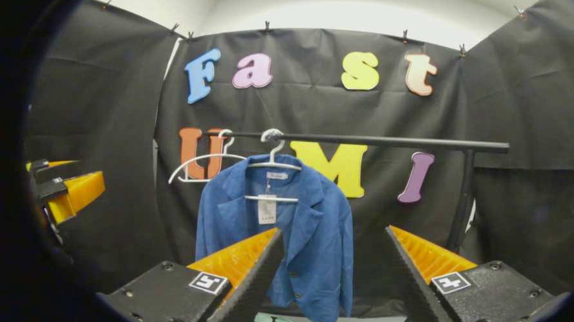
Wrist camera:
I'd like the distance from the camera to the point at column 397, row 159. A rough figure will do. The camera's distance to the point at column 397, row 159 comes out to 0.87 m.
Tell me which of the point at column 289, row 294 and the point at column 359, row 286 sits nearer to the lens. Of the point at column 359, row 286 and the point at column 289, row 294, the one nearer the lens is the point at column 289, row 294.
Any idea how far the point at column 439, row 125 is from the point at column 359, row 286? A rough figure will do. Measured point to point, the point at column 439, row 125 and the point at column 359, row 286 are 1.12 m apart.
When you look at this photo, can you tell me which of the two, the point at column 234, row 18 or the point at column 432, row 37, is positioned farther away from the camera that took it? When the point at column 234, row 18 and the point at column 432, row 37 are compared by camera distance, the farther is the point at column 234, row 18.
